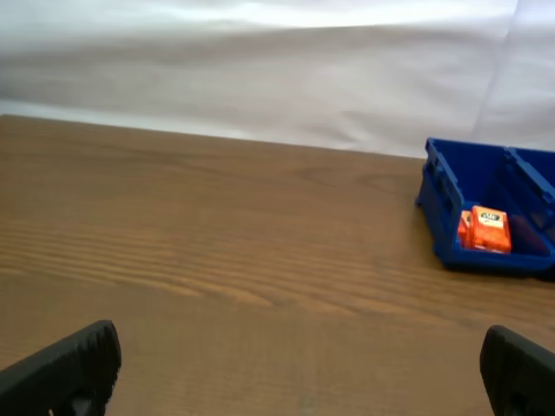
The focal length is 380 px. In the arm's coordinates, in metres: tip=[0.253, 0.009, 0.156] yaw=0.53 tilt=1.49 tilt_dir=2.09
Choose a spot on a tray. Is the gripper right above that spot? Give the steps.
Tray: pixel (474, 254)
Spot straight below the gripper: below the image
Error right in the image ≈ 0.169 m
Error up in the image ≈ 0.225 m
Image right, in the arm's axes = (cos(yaw), sin(yaw)) = (cos(0.53), sin(0.53)) = (0.863, 0.506)
Image up, in the arm's axes = (-sin(yaw), cos(yaw)) = (-0.506, 0.863)
Move = error right * image right + error up * image up = 0.169 * (0.863, 0.506) + 0.225 * (-0.506, 0.863) = (0.032, 0.280) m
New position = tip + move = (0.253, 0.009) + (0.032, 0.280) = (0.285, 0.289) m
Length of the move = sqrt(0.032^2 + 0.280^2) = 0.282 m
Lined up (within 0.02 m)? 0.282 >= 0.02, so no
